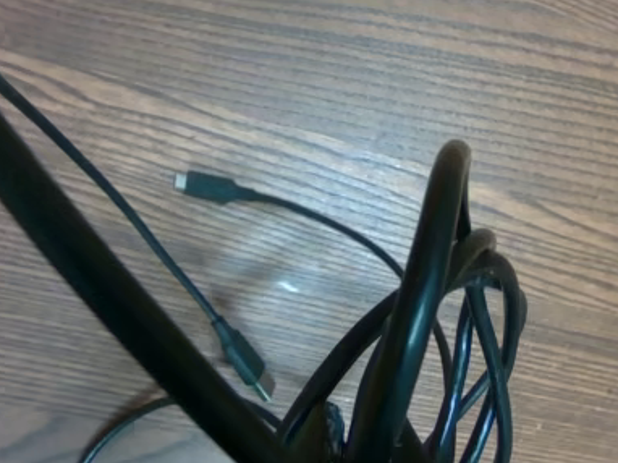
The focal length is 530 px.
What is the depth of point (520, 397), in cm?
31.1
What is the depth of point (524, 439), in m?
0.311
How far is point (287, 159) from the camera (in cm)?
27.8
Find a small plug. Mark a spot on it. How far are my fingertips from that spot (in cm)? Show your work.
Where the fingertips would meet: at (363, 433), depth ≈ 9.5 cm
Small plug: at (246, 361), depth ≈ 26.6 cm
Forward = object depth - fingertip depth = 26.6 - 9.5 = 17.1 cm
Right of the fingertips ≈ -6.1 cm
Down from the fingertips ≈ 2.4 cm
Total distance = √(forward² + right² + down²) = √(17.1² + (-6.1)² + 2.4²) = 18.3 cm
